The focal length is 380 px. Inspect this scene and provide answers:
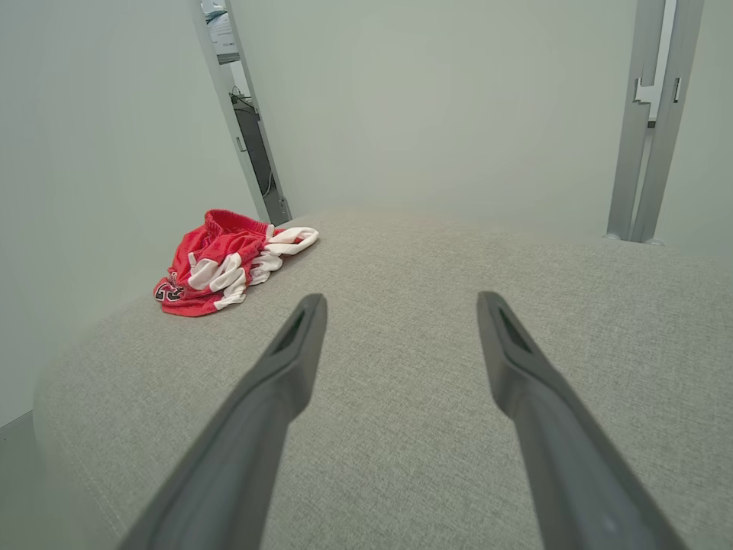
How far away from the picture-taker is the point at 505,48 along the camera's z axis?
2.148 ft

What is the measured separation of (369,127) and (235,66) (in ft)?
1.65

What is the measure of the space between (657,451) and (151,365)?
1.332 feet

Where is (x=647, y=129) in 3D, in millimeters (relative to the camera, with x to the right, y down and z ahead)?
(455, -236, 575)

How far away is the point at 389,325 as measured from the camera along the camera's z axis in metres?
0.34

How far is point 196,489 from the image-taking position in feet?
0.19

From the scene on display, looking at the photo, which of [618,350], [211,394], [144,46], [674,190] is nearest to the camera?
[618,350]

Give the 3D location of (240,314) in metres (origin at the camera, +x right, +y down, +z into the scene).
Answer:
(-0.133, 0.042, 0.408)

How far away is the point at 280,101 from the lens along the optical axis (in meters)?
1.10

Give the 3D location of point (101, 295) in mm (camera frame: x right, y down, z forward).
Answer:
(-589, 45, 860)

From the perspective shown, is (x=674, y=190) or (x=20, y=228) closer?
(x=674, y=190)

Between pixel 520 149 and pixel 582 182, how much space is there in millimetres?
134

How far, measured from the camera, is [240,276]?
43.3 cm

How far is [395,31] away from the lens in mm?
775

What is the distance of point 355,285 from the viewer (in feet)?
1.33

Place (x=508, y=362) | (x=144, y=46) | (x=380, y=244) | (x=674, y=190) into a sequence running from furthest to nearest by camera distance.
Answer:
1. (x=144, y=46)
2. (x=674, y=190)
3. (x=380, y=244)
4. (x=508, y=362)

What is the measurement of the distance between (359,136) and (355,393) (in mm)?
824

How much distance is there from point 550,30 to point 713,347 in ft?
1.91

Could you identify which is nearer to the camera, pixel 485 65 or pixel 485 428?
pixel 485 428

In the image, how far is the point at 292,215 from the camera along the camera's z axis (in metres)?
1.35

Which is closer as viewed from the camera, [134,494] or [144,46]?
[134,494]

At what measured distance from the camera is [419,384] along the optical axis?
271mm

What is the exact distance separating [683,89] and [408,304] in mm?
555
